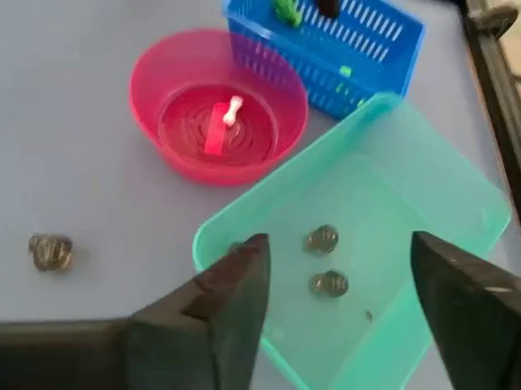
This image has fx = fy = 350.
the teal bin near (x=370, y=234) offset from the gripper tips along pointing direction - 15.2 centimeters
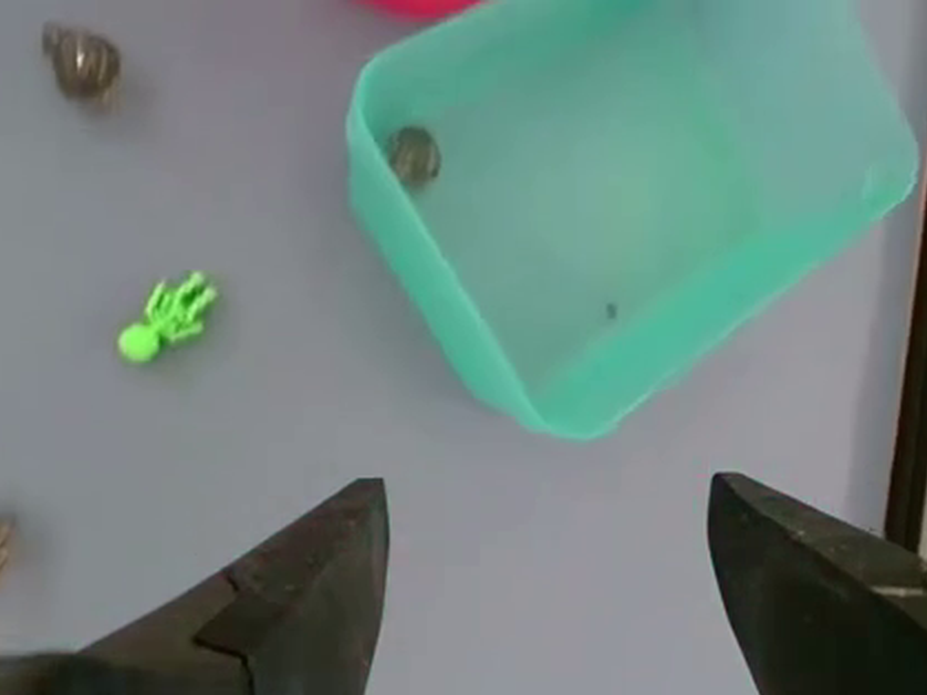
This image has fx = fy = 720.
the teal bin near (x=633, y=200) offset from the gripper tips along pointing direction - 21.3 centimeters
